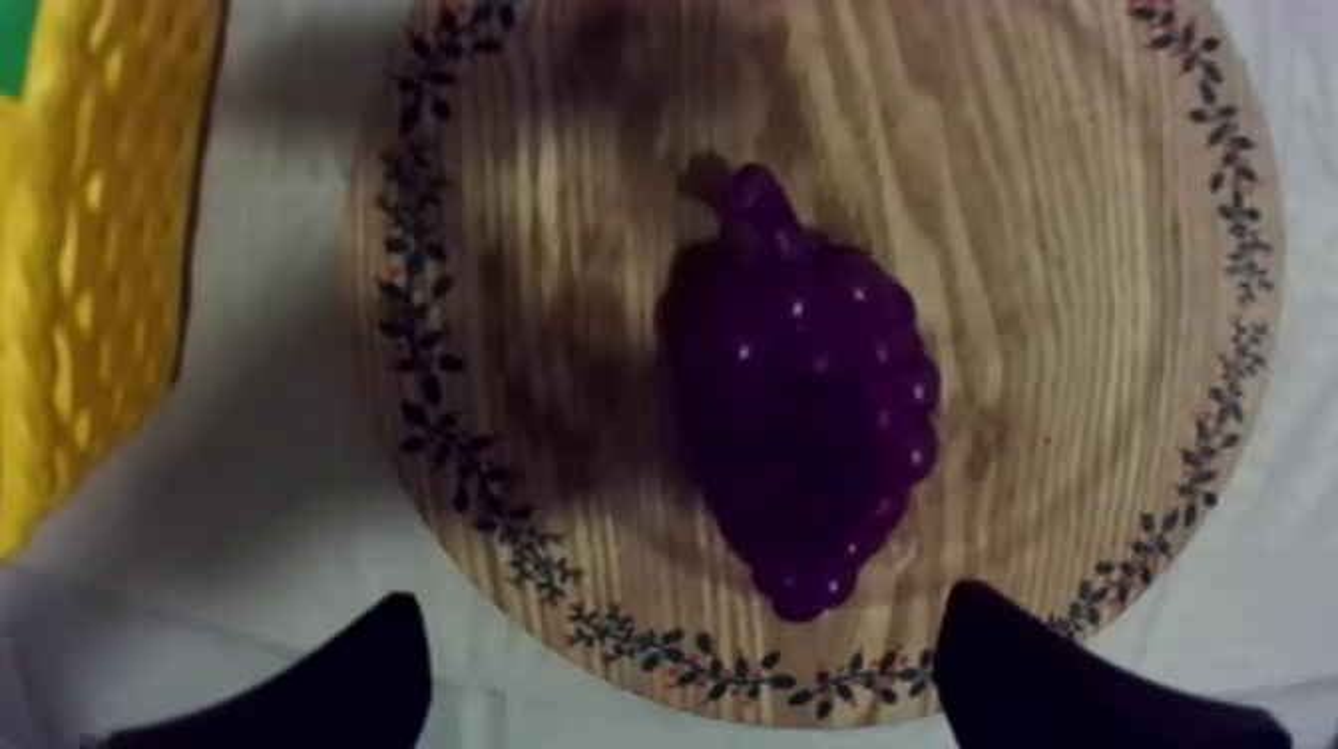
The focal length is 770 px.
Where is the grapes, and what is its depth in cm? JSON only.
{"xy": [803, 419], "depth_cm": 23.1}
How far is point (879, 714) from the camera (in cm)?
29.6
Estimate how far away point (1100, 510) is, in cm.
27.4
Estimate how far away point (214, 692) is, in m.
0.30
